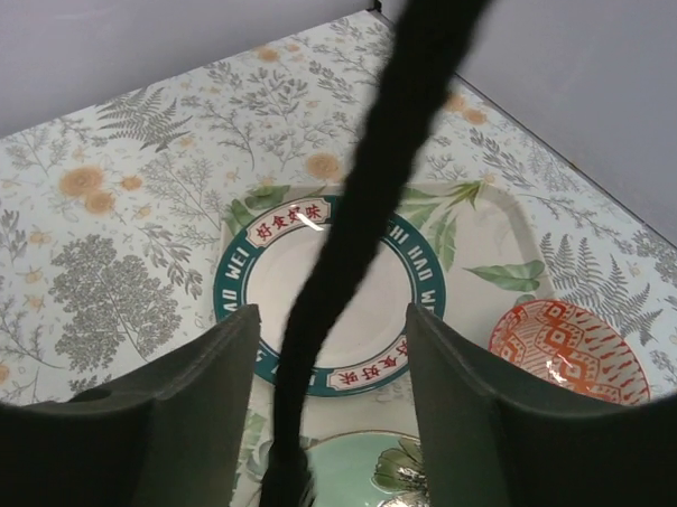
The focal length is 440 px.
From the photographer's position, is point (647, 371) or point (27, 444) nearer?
point (27, 444)

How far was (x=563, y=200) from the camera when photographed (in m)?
0.49

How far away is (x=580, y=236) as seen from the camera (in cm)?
46.1

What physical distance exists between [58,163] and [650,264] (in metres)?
0.64

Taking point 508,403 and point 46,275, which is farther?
point 46,275

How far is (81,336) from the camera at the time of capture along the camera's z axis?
1.247 feet

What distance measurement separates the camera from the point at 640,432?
0.04 metres

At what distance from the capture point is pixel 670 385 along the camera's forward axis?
14.81 inches

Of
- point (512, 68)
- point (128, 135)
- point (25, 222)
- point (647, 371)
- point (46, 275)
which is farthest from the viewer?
point (512, 68)

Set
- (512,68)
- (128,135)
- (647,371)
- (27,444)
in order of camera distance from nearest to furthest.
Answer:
(27,444) < (647,371) < (128,135) < (512,68)

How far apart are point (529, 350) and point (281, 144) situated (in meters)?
0.34

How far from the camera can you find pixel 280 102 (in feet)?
1.84

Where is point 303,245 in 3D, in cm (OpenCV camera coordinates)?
(-3.4, -0.7, 42.3)

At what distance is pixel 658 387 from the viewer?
1.231 ft

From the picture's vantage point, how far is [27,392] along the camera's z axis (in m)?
0.35

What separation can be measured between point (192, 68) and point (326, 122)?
22.6cm

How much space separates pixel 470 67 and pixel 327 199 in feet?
1.08

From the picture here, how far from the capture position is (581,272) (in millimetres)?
437

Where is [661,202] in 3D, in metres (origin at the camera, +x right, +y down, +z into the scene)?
(0.350, -0.056, 0.474)

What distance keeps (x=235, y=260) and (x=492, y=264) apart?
0.25m

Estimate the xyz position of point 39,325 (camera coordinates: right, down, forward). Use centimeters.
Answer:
(-26.5, 6.4, 38.4)

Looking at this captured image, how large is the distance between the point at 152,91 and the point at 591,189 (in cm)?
54.7

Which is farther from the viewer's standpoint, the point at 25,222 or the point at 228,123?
the point at 228,123
